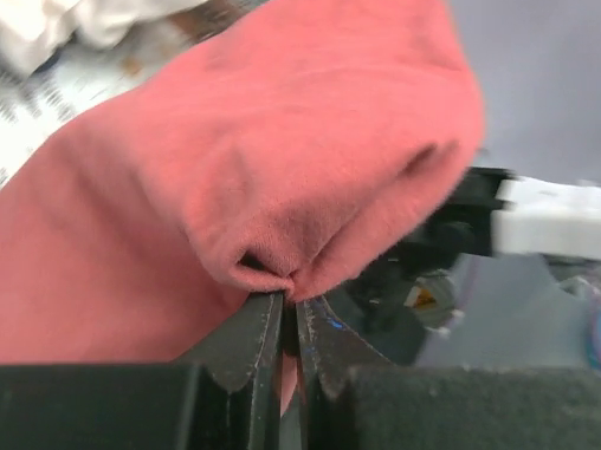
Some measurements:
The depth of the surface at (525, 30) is sixty centimetres.
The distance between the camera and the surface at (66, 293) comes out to seventeen centimetres.
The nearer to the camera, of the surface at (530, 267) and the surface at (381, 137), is the surface at (381, 137).
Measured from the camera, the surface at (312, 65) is eighteen centimetres away.
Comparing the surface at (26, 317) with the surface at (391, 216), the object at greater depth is the surface at (26, 317).
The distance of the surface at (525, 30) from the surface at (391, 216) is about sixty centimetres.
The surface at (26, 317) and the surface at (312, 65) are fourteen centimetres apart.
